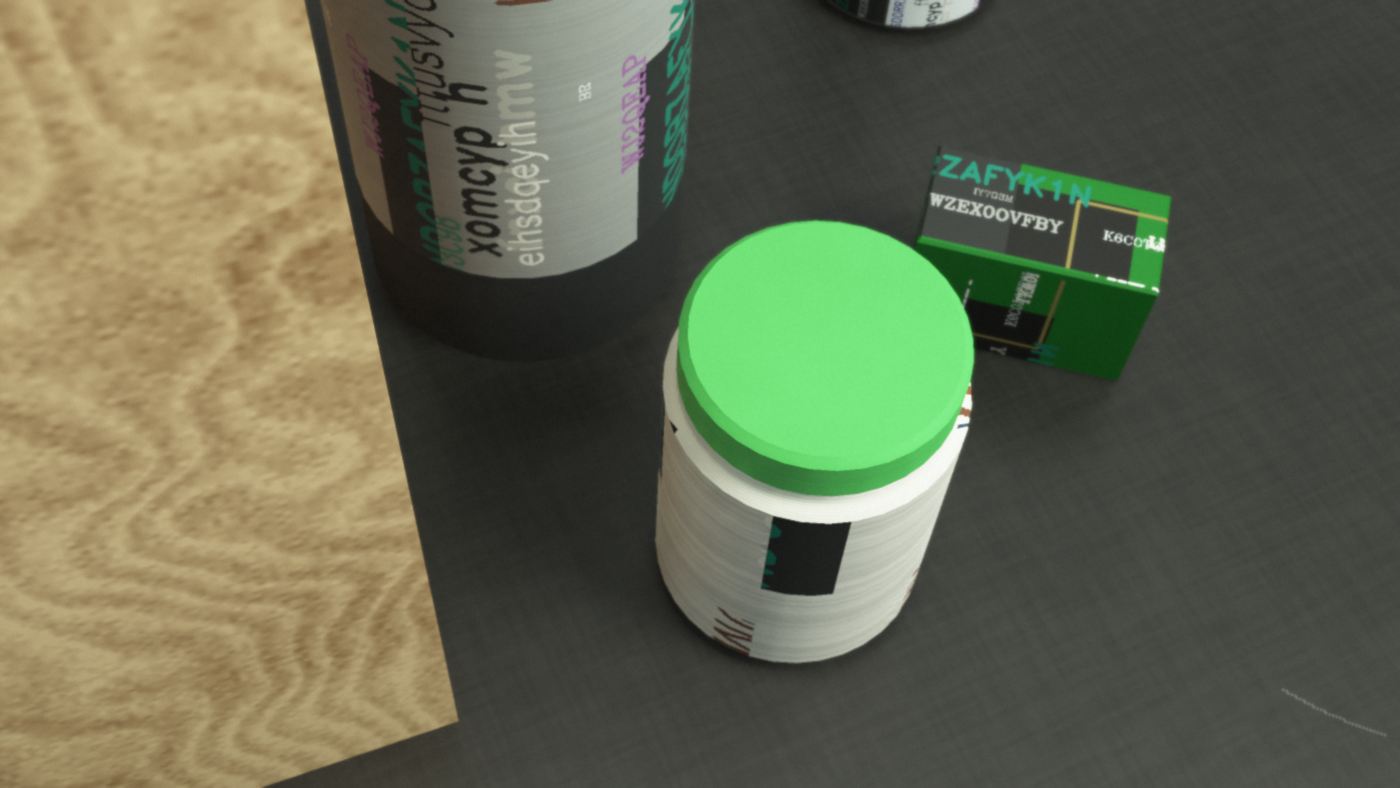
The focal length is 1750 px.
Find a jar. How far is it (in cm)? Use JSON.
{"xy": [808, 437], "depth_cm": 35.1}
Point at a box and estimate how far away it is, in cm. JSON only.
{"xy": [1045, 259], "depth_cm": 44.9}
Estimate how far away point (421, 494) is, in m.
0.455
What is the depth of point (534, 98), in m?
0.385
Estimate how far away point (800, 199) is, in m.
0.510
